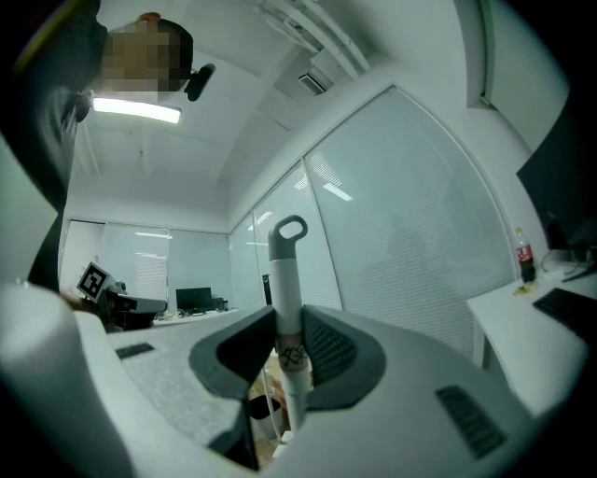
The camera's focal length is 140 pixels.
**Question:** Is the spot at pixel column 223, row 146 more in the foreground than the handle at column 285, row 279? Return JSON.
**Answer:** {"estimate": false}

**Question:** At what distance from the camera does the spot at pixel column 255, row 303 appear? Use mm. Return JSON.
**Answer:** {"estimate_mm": 1950}

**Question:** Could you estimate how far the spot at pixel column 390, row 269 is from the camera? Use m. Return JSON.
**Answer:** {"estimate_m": 0.780}

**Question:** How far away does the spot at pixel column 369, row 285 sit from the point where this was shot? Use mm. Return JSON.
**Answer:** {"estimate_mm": 869}

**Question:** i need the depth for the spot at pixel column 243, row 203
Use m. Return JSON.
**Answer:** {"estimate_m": 2.446}

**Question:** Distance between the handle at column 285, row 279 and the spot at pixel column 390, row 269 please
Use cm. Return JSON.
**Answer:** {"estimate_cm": 93.0}

